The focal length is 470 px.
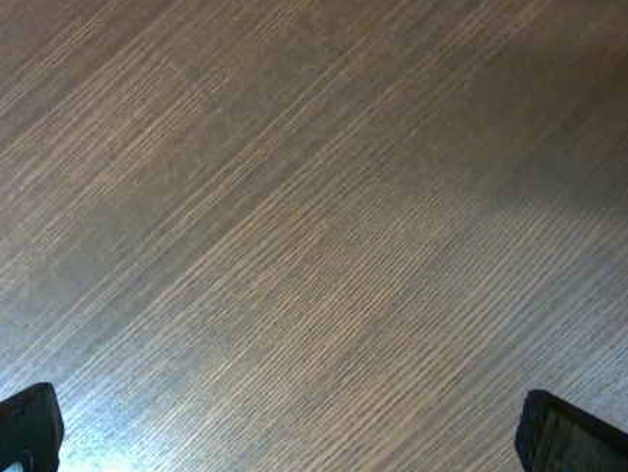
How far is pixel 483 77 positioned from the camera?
255 mm

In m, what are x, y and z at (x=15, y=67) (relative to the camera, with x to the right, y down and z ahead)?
(-0.172, -0.097, 0.261)

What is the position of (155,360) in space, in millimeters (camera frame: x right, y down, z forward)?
(-85, 67, 248)

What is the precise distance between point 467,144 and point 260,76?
118 millimetres

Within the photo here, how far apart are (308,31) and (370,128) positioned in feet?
0.213

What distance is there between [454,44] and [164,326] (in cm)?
21.8

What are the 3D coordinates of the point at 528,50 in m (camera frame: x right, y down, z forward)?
(0.116, -0.100, 0.256)

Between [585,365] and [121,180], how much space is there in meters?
0.263

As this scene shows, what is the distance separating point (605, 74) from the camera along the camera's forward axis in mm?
254

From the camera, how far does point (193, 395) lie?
0.808 ft

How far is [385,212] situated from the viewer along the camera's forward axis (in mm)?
251

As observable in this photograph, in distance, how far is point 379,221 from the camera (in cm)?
25.1

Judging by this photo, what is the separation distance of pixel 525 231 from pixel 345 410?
5.19 inches

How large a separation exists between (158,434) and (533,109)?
0.263 meters

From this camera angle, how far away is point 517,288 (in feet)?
0.810

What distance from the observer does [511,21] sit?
0.258 metres

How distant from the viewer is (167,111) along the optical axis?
258 millimetres

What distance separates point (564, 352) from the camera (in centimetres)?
24.4
